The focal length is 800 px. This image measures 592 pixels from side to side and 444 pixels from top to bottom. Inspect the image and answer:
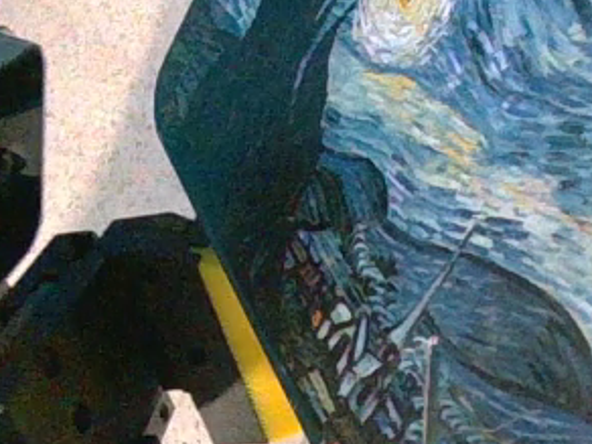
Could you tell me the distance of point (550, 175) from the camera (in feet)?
0.31

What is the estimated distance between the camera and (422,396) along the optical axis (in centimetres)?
10.5

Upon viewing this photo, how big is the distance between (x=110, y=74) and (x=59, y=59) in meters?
0.07

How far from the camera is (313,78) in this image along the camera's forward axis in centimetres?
13.8

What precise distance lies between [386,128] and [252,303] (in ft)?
0.14

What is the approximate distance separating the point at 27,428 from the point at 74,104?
31.0 centimetres

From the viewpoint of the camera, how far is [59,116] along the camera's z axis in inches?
17.77

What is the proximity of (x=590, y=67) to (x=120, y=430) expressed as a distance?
13.3 cm

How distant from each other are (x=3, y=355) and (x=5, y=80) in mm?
56

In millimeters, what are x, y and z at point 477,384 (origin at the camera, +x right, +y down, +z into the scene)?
(23, 21, 98)

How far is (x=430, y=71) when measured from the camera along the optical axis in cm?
11.5

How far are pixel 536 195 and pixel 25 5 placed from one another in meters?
0.49

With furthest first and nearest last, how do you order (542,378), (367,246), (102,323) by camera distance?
(102,323) → (367,246) → (542,378)

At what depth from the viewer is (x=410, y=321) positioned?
0.358ft

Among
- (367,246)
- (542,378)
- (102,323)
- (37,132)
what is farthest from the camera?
(102,323)

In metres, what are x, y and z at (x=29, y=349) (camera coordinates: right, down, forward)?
(-0.051, 0.025, 0.161)

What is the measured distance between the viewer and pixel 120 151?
38.3 cm

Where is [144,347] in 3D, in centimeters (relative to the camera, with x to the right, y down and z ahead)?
(-3.6, 3.1, 19.8)

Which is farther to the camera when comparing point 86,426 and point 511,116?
point 86,426

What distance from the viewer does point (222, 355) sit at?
0.642 feet

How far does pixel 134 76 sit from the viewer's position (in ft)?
1.26

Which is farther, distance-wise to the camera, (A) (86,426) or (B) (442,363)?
(A) (86,426)

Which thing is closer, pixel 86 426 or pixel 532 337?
pixel 532 337
